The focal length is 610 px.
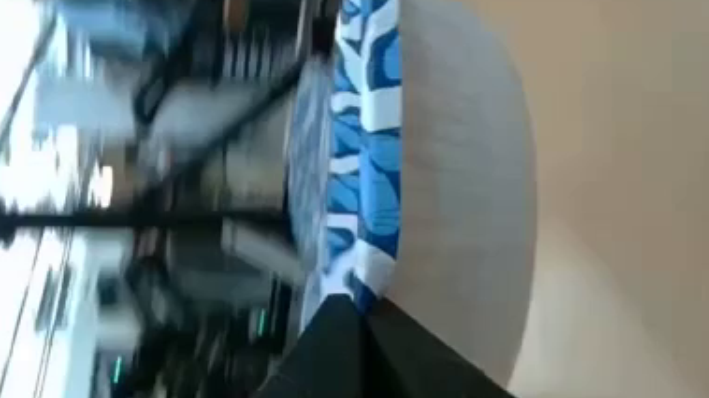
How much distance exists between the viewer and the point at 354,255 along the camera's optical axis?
0.104m

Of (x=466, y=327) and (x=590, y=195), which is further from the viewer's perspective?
(x=590, y=195)

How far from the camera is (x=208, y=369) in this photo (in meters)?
0.849

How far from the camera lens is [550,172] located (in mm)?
303

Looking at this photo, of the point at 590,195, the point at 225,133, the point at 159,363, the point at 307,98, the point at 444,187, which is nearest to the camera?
the point at 444,187

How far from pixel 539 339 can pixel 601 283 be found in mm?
57

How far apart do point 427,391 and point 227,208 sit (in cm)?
76.4

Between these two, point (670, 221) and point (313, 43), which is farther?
point (313, 43)

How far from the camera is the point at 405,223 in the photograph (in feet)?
0.374

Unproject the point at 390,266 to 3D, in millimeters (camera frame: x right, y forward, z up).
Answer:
(6, 100, -11)

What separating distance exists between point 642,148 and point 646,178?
12 mm

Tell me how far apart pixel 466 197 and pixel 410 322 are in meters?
0.039

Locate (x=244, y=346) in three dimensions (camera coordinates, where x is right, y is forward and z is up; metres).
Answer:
(-0.168, 0.900, -0.224)

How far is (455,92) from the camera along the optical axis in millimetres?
125

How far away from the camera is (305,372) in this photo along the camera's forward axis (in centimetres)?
7.1

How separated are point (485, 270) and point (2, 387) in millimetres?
3848

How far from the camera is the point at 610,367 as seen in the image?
265 mm

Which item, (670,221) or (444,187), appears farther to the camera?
(670,221)

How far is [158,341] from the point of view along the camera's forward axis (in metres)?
0.890

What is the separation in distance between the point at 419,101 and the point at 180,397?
80.3 centimetres

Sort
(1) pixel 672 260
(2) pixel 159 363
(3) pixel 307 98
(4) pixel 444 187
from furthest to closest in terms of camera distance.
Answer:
(2) pixel 159 363, (3) pixel 307 98, (1) pixel 672 260, (4) pixel 444 187

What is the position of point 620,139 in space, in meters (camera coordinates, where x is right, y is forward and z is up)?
(0.109, 0.258, 0.024)

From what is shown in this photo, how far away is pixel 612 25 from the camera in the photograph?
260mm
